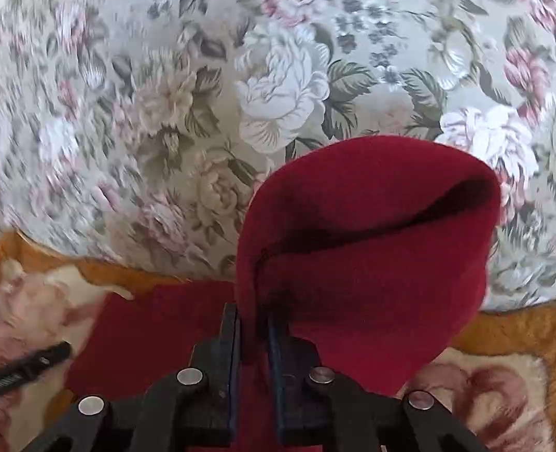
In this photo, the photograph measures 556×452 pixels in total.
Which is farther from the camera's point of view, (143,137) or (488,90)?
(143,137)

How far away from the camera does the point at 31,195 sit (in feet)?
1.547

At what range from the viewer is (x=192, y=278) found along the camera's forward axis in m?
0.418

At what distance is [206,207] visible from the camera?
362 millimetres

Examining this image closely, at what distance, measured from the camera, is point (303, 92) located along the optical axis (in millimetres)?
304

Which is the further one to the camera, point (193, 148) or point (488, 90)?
point (193, 148)

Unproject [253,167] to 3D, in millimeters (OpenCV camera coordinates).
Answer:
(-25, -62, 336)

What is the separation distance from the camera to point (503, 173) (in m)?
0.257

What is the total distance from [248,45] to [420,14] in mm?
182

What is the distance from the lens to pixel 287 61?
298 mm

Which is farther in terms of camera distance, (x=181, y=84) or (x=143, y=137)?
(x=143, y=137)

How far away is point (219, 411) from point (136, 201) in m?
0.378

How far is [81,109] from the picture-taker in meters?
0.394

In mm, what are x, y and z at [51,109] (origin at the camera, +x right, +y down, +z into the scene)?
(-371, -199, 407)

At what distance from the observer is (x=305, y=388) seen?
0.074 metres

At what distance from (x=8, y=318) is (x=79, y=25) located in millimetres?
483

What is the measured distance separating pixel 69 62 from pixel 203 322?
1.393 feet

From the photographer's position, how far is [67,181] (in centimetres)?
43.2

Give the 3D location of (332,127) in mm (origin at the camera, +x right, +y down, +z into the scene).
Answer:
(55, -98, 305)

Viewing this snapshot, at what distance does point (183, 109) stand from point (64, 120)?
0.786 ft

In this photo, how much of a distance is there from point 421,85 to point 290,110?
136 millimetres
